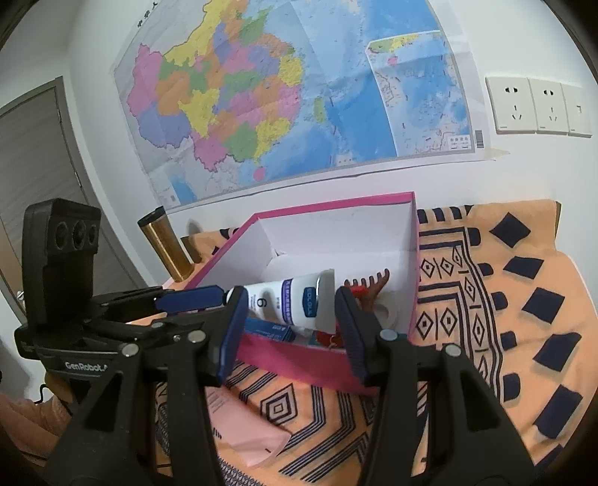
**How far is the gold flask at pixel (164, 243) from where the picture was taken, in centimetres?**
52.3 centimeters

**Is the camera more than 6 centimeters away from the spot at (301, 304)? Reply YES or NO.**
YES

**Out of the spot at (209, 91) and the pink packet at pixel (239, 422), which one is the farther away?**
The spot at (209, 91)

**What's the distance from my viewpoint to the spot at (181, 153), in centimetres?**
54.9 centimeters

